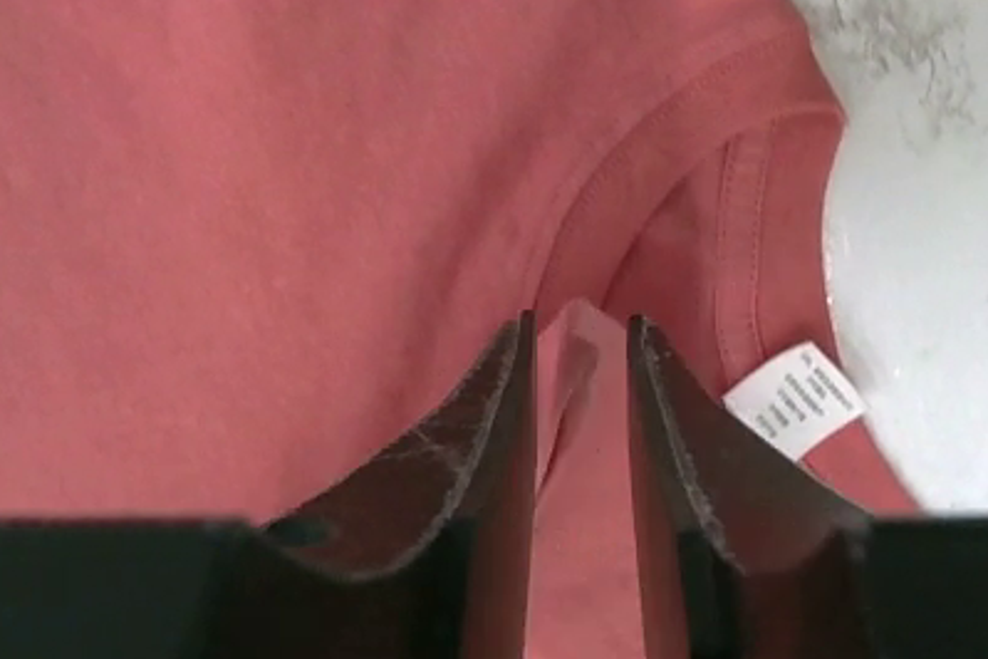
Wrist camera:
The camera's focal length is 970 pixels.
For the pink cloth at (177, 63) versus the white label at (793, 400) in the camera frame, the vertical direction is up.
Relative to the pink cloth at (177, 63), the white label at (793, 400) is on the right in the image.
